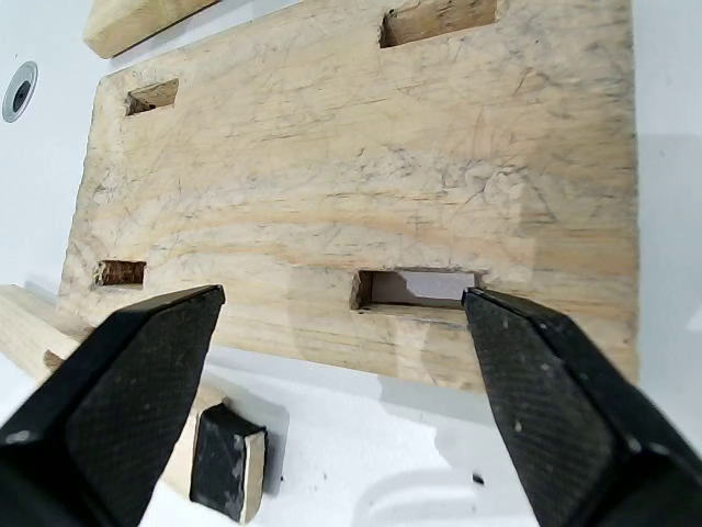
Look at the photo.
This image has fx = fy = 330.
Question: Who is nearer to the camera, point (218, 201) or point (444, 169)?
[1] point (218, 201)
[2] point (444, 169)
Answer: 2

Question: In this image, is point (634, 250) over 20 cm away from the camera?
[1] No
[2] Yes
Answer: 1

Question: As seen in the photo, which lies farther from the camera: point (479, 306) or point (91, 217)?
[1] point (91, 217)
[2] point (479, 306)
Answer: 1

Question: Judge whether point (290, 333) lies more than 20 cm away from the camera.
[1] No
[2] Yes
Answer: 1

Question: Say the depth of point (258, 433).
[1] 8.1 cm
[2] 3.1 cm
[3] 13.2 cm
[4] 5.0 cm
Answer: 3

